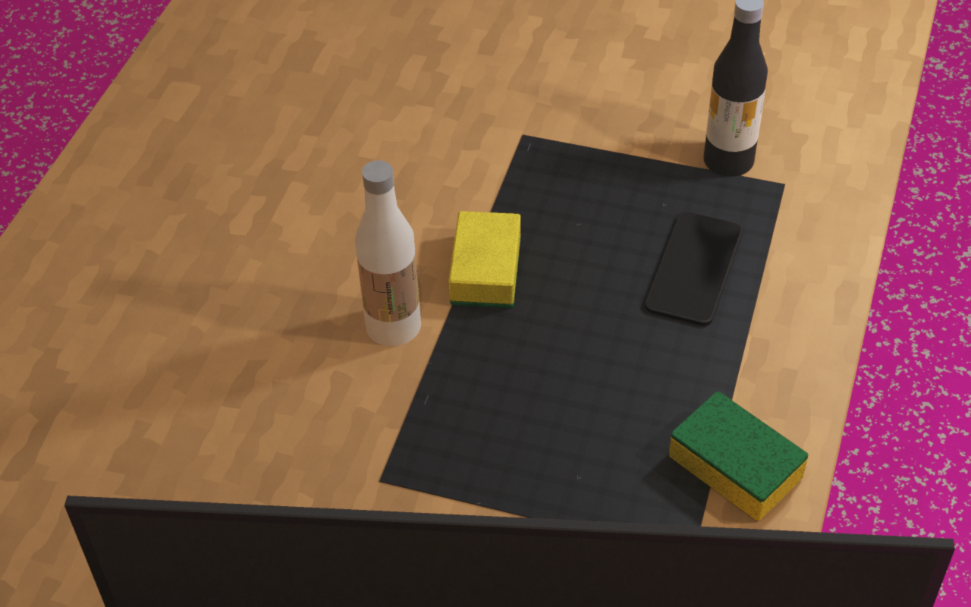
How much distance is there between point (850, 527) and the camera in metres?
2.366

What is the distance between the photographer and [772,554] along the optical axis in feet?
3.285

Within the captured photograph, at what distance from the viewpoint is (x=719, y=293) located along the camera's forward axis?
1.694m

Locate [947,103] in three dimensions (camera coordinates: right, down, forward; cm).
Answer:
(88.4, -38.2, 298.2)

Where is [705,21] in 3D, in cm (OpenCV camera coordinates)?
(28.4, -36.3, 201.2)

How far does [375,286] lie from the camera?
159.8 centimetres

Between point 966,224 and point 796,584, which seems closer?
point 796,584

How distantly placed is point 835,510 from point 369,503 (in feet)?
3.532

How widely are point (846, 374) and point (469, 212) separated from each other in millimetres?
447

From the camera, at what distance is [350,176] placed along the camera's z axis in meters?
1.839

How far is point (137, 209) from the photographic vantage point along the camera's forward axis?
1811 mm

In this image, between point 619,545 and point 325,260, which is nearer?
point 619,545

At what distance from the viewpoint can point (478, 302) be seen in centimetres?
169.6

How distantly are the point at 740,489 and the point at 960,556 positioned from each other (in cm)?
97.1

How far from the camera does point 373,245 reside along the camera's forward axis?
5.112ft

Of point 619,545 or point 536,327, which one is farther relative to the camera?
point 536,327

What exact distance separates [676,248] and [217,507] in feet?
2.769

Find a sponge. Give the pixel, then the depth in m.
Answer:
(485,259), 1.691 m
